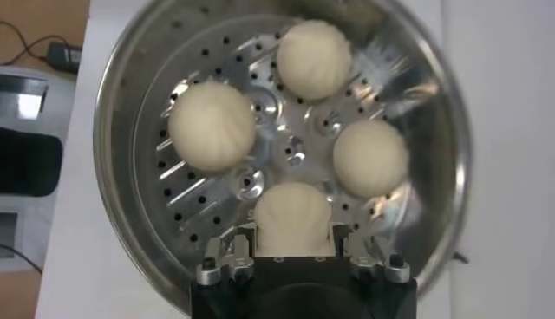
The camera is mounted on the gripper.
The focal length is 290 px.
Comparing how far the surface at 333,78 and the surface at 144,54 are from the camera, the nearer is the surface at 144,54.
